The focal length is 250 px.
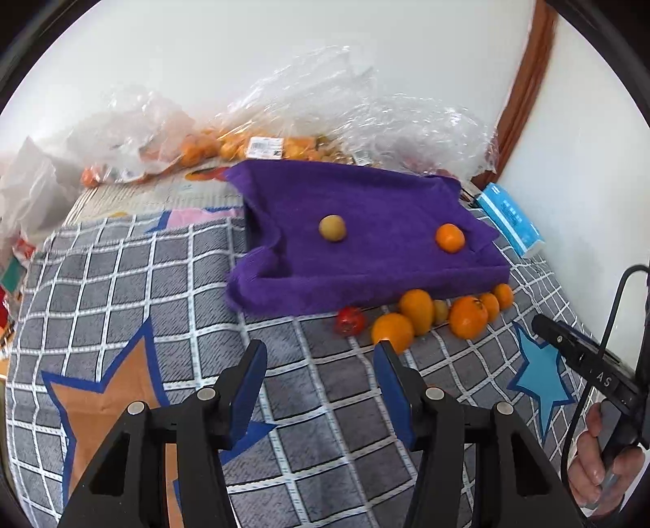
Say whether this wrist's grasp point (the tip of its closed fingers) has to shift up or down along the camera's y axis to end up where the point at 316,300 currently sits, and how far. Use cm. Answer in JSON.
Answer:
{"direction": "up", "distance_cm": 2.1}

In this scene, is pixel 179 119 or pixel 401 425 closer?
pixel 401 425

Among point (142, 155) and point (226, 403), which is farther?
point (142, 155)

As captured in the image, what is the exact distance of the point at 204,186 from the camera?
289mm

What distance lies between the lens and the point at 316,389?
162 millimetres

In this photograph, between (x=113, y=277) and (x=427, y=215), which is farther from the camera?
(x=427, y=215)

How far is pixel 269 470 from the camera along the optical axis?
119 mm

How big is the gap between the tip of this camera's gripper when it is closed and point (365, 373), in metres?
0.069

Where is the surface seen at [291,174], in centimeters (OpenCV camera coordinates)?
(-3.8, -14.0, 30.2)

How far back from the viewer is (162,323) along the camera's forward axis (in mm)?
166

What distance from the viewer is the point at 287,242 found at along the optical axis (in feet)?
0.806

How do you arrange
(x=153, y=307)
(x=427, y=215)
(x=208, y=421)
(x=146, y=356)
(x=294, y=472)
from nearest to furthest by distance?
(x=208, y=421) → (x=294, y=472) → (x=146, y=356) → (x=153, y=307) → (x=427, y=215)

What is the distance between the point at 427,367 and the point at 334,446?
105 millimetres

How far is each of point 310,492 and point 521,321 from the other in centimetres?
32.2

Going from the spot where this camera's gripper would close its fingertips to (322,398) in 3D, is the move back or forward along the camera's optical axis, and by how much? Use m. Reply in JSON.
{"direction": "forward", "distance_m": 0.028}

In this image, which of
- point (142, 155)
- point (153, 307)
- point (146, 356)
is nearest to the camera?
point (146, 356)

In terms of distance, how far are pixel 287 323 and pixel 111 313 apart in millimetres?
157

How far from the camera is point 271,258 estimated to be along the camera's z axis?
184 millimetres

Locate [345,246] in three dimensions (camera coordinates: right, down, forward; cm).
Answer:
(2.6, -3.8, 26.1)

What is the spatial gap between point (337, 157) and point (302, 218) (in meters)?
0.157

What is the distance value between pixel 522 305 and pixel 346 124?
0.395m

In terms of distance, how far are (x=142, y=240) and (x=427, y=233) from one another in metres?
0.348

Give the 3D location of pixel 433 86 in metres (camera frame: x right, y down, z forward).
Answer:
(0.252, -0.435, 0.383)

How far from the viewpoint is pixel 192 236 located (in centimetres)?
22.8

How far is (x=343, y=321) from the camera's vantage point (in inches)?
7.58

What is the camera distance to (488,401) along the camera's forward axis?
0.570 feet

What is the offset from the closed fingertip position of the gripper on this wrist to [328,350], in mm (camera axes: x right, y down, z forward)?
(6, 17, 55)
